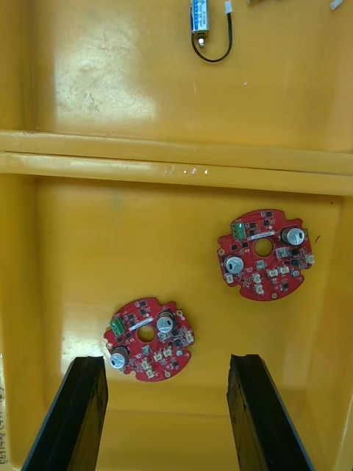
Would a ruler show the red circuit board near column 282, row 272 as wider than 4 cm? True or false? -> true
